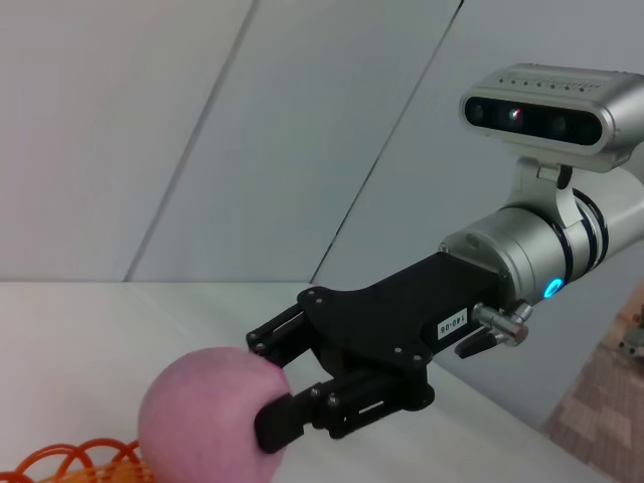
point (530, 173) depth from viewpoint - 299 millimetres
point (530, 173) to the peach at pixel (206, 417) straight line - 188 millimetres
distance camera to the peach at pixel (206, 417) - 228 millimetres
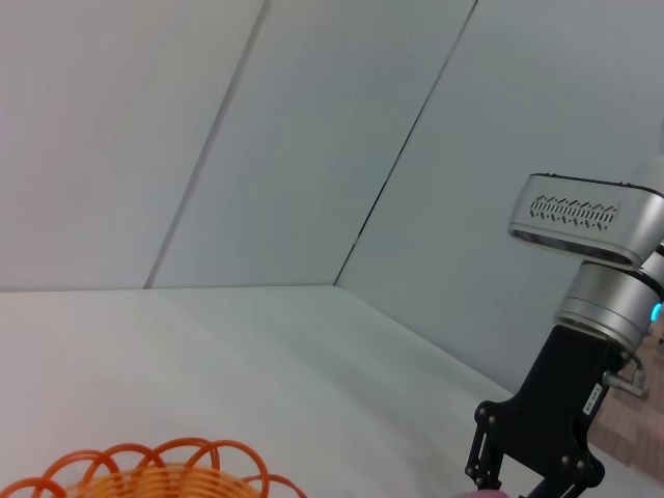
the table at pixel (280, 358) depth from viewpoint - 585 millimetres
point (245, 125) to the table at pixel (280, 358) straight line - 220 millimetres
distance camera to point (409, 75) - 774 millimetres
